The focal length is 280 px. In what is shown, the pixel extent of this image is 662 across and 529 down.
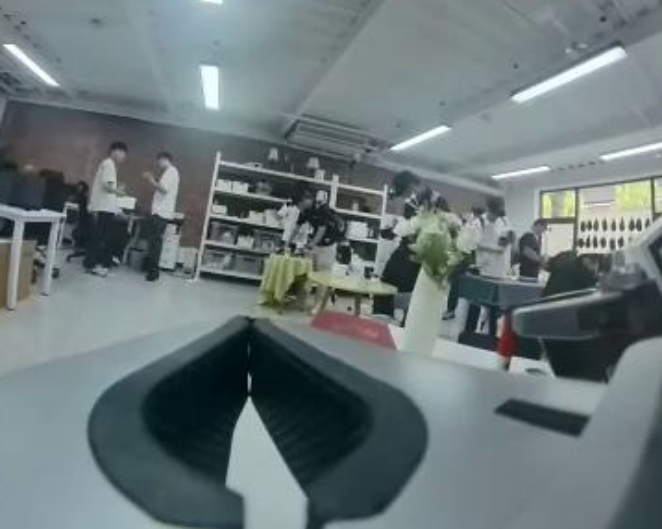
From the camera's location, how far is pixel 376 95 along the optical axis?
11.118 ft

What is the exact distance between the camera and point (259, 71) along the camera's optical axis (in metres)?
2.83

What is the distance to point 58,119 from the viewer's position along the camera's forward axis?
8.871ft

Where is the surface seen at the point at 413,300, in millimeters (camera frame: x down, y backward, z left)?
(80, -644, -178)

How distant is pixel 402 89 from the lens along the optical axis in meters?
3.19

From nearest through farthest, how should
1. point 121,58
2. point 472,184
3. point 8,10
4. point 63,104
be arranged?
point 8,10 < point 121,58 < point 63,104 < point 472,184

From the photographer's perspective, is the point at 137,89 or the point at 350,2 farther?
the point at 137,89

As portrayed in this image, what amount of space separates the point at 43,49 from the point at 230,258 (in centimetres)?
418.7

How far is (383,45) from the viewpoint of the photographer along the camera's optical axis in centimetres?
229.7

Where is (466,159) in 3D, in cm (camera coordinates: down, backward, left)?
(-201.0, -564.8, -294.6)

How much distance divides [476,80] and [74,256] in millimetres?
5559

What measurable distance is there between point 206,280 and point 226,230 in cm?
82.5

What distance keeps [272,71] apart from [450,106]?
8.208 feet

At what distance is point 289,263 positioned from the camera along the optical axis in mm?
3238

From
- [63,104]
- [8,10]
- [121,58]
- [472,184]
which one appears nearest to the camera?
[8,10]

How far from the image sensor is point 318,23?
197.4 cm

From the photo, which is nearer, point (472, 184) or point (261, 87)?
point (261, 87)

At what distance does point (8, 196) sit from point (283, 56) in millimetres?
3018

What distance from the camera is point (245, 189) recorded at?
4.08 meters

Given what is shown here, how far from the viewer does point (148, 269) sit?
10.449 ft

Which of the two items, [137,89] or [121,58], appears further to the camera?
[137,89]

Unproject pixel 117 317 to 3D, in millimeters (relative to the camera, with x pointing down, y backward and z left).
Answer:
(552, -1954, 1722)

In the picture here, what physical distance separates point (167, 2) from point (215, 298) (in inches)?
130.69
